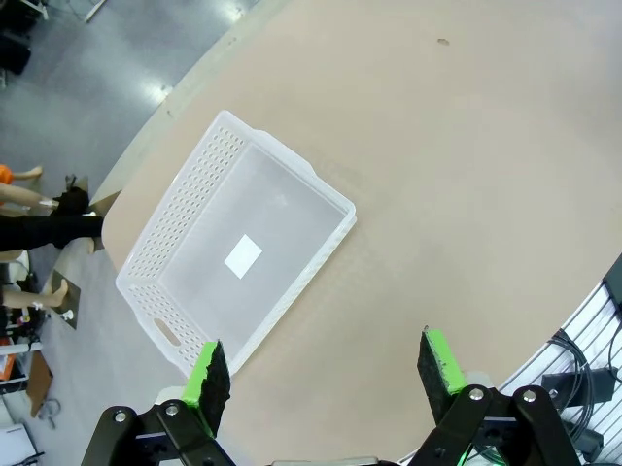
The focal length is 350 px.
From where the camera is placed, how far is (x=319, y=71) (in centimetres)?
44.5

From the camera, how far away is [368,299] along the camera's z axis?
40.6 cm

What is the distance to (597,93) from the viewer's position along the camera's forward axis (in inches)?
12.57

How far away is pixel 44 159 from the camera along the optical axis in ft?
6.636

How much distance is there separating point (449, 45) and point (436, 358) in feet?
1.403

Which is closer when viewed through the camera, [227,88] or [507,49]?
[507,49]

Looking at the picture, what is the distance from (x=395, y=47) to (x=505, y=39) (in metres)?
0.155

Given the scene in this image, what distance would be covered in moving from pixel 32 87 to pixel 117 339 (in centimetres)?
248.8

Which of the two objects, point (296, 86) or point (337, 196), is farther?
point (296, 86)

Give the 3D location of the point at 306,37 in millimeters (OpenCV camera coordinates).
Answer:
(-6, -291, 455)

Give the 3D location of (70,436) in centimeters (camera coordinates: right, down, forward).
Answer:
(-179.4, 148.6, 188.0)

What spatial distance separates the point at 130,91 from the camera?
174.8 cm

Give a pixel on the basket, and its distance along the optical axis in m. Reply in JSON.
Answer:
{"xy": [234, 255], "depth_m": 0.470}

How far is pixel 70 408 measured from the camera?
186.7cm

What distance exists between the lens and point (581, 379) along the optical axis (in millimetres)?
401

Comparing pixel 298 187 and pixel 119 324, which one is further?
pixel 119 324

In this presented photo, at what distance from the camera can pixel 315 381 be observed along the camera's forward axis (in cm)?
42.0

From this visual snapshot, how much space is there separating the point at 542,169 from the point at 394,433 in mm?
367
